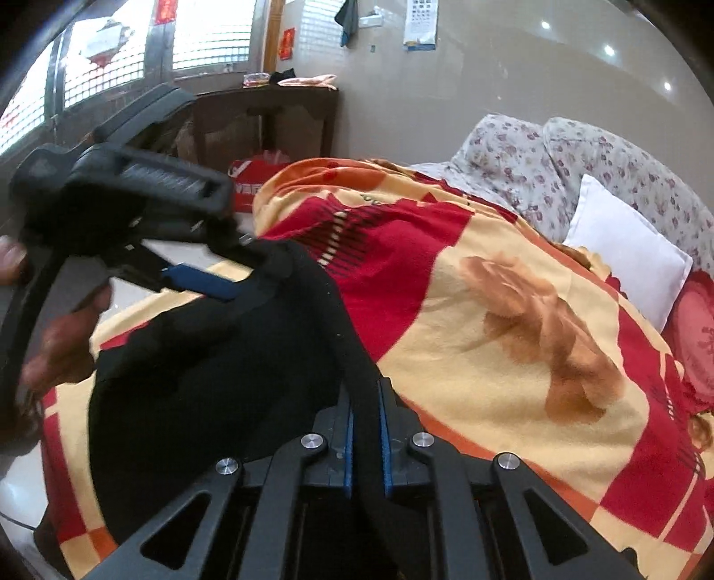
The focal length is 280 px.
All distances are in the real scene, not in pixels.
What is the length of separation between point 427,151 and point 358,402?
133.3cm

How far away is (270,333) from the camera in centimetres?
21.0

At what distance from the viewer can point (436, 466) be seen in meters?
0.062

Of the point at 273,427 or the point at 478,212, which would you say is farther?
the point at 478,212

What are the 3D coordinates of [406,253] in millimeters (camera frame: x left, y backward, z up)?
(-46, -262, 62)

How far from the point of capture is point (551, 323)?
18.8 centimetres

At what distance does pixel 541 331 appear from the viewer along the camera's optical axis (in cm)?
18.9

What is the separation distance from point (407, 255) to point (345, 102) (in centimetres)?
158.2

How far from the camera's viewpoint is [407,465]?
0.067 m

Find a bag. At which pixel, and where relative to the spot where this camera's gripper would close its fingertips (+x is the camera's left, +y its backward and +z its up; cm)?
(249,179), offset (63.7, -124.1, 83.7)

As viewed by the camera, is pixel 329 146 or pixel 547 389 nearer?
pixel 547 389

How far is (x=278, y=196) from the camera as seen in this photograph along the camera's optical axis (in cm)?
45.9

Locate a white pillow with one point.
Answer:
(624, 259)

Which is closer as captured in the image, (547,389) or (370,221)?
(547,389)

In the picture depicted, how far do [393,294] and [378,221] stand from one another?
87 millimetres

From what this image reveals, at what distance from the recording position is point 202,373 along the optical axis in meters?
0.184

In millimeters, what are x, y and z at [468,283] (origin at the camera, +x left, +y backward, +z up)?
(-96, -226, 29)

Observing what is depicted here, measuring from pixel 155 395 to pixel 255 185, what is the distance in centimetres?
156.5

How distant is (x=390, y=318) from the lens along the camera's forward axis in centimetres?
25.9

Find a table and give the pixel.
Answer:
(267, 108)
